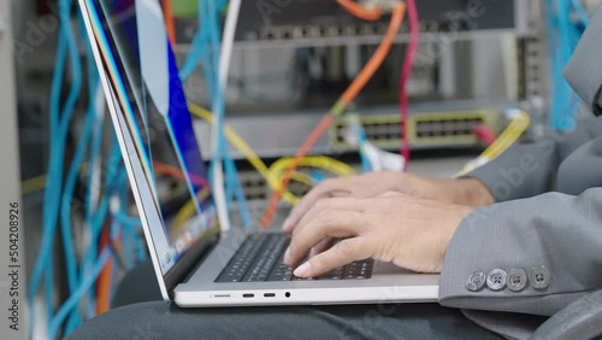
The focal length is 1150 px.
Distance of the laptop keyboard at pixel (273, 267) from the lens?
37.3in
